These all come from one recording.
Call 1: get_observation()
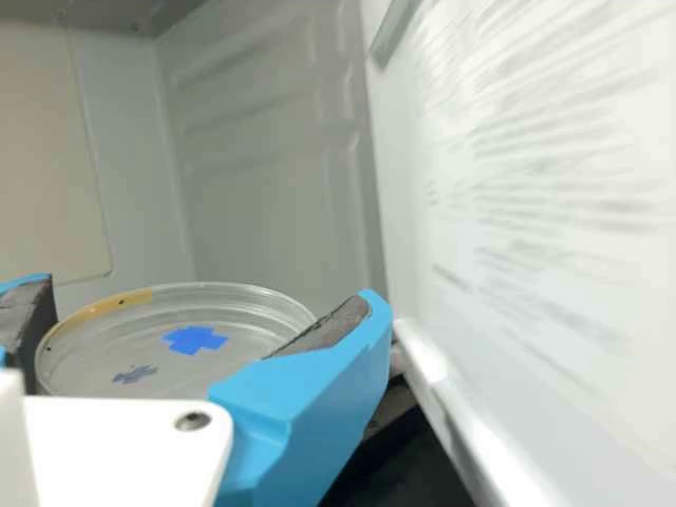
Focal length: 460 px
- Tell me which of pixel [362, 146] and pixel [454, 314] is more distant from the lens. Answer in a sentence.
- Of the pair pixel [362, 146] and pixel [454, 314], the one farther out is pixel [362, 146].
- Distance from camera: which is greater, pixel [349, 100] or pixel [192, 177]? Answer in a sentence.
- From the camera's viewpoint, the farther of pixel [349, 100] and pixel [192, 177] is pixel [192, 177].
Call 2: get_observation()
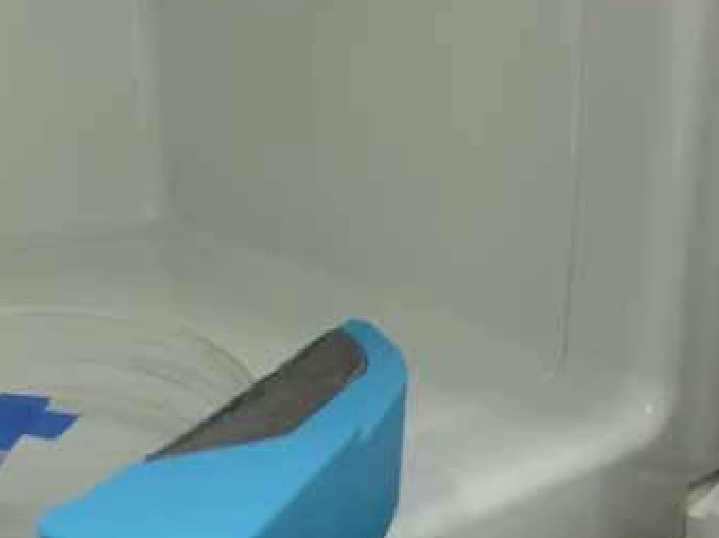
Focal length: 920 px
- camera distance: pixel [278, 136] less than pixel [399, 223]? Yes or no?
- no
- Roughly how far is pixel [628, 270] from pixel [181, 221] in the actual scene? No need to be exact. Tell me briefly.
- Straight-line distance, pixel [628, 270] to pixel [181, 221]: 24 cm.
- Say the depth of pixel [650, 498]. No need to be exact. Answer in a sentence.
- In this image, the depth of pixel [650, 498] is roughly 23 cm.
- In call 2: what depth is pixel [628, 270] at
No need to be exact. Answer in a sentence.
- The z-distance from the camera to pixel [628, 270] is 23 cm.
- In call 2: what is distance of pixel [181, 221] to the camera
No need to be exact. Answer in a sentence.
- Pixel [181, 221] appears at a camera distance of 42 cm.
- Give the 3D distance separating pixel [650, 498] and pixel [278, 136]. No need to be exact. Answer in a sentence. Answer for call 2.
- Measured in 3D, the distance from pixel [650, 498] to pixel [278, 136] is 18 cm.
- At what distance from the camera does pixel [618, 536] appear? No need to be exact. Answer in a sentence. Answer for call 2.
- Looking through the camera, pixel [618, 536] is about 23 cm away.
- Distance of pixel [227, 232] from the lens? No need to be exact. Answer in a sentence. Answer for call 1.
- The photo places pixel [227, 232] at a depth of 47 cm.
